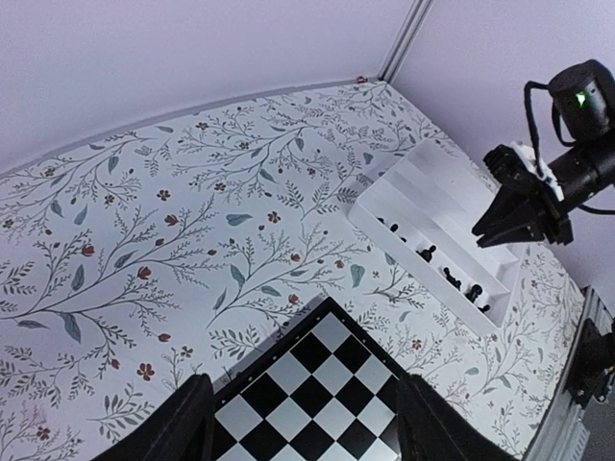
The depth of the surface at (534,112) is 542 mm.
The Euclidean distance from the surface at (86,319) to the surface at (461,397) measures 433 mm.
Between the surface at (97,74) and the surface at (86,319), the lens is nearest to the surface at (86,319).
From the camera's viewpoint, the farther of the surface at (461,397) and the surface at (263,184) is the surface at (263,184).
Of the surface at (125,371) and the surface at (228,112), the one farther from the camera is the surface at (228,112).
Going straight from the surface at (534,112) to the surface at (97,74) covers 785 mm.
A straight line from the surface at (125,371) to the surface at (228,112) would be 406 mm long.
